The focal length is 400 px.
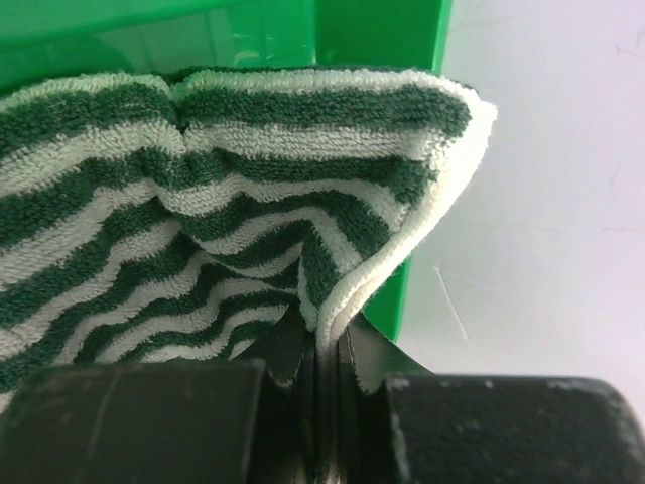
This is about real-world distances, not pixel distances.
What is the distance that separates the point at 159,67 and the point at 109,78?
0.088 ft

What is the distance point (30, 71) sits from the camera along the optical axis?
97 mm

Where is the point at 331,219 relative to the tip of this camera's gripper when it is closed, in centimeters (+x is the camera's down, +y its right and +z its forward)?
(-2.6, 0.2, -4.0)

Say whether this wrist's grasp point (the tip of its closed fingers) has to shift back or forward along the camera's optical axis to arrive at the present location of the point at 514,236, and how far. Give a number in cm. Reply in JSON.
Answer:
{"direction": "forward", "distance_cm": 6.2}

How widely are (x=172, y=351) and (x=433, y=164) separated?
0.126 metres

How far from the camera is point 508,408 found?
0.103ft

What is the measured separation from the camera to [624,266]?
0.190 metres

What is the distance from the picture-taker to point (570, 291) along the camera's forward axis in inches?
8.35

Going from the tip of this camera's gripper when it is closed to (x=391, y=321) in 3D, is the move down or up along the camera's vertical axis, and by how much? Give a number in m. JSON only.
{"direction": "down", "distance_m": 0.033}

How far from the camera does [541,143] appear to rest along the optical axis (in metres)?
0.178

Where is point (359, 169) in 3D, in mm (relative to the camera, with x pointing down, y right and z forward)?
(-20, 7, 100)

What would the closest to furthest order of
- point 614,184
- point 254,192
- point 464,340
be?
point 254,192 < point 614,184 < point 464,340

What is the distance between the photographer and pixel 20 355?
0.366 feet

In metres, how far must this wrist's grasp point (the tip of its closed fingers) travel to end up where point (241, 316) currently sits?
0.040

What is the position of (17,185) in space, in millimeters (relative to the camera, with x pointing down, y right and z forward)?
(-15, -74, 92)

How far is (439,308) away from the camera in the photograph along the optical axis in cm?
26.9

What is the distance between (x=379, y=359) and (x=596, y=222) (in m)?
0.160

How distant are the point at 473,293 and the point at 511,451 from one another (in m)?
0.232

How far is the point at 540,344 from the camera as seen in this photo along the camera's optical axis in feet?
0.798

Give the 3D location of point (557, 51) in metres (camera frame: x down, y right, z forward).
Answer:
(-0.078, 0.090, 0.156)

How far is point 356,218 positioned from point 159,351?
0.102 meters

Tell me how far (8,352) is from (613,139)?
8.90 inches

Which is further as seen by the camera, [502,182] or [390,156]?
[502,182]

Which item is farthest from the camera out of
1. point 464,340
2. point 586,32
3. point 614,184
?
point 464,340

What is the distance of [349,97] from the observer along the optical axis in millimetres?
93

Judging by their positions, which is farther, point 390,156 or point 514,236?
point 514,236

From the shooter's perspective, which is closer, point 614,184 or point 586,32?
point 586,32
